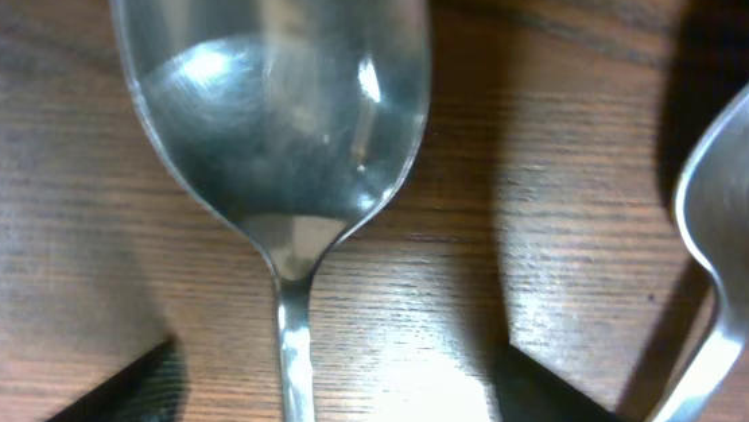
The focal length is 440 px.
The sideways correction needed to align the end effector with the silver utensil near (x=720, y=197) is 0.065 m right.
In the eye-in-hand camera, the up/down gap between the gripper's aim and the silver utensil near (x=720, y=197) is 0.042 m up.
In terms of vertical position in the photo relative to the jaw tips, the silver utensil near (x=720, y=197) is further up.
